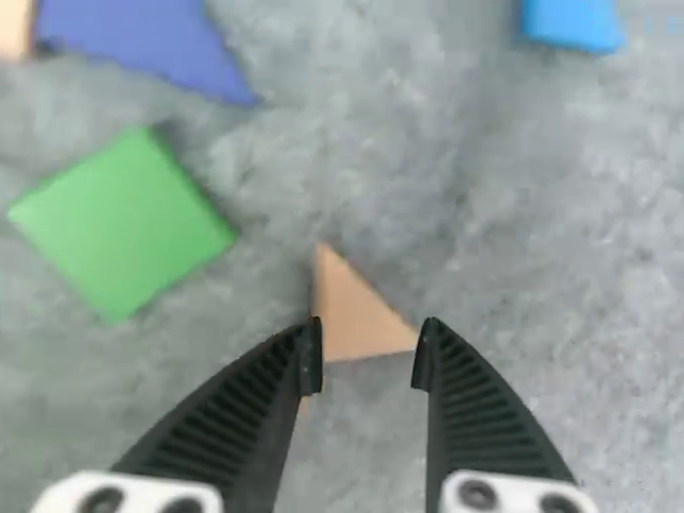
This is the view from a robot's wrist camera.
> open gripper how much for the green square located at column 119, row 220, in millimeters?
In reality, the green square located at column 119, row 220 is 38 millimeters wide.
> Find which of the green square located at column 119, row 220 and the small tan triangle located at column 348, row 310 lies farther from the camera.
Of the green square located at column 119, row 220 and the small tan triangle located at column 348, row 310, the more remote from the camera is the small tan triangle.
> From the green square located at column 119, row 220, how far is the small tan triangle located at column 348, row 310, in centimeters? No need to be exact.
The green square located at column 119, row 220 and the small tan triangle located at column 348, row 310 sit about 6 centimeters from each other.
